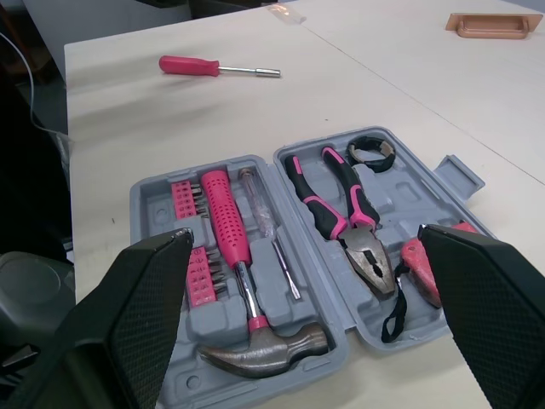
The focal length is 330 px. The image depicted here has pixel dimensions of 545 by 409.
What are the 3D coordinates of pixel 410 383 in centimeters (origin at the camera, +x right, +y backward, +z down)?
(8.0, -19.6, 10.3)

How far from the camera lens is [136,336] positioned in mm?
65

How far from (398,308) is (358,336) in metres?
0.030

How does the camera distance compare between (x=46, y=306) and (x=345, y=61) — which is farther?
(x=345, y=61)

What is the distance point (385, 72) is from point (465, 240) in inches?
17.61

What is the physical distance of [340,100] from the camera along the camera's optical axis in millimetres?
418

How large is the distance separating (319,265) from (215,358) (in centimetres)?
9.1

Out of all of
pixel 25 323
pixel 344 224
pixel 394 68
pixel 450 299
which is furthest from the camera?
pixel 394 68

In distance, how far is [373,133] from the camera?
333mm

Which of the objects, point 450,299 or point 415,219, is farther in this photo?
point 415,219

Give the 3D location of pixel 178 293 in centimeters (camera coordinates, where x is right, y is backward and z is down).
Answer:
(-2.6, -9.0, 2.3)

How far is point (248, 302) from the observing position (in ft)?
0.719

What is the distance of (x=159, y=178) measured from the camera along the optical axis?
0.984 feet

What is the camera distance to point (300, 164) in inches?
12.60

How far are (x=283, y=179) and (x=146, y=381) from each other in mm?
237

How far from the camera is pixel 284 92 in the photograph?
1.434 feet

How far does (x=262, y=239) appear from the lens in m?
0.253

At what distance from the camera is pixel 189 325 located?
211 millimetres

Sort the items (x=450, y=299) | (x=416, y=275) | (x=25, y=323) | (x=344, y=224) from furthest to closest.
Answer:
(x=25, y=323), (x=344, y=224), (x=416, y=275), (x=450, y=299)

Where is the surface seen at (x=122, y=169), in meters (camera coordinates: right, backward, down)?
(-0.156, -0.341, -0.038)

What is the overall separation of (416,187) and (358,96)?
186 millimetres

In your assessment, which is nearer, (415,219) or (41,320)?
(415,219)
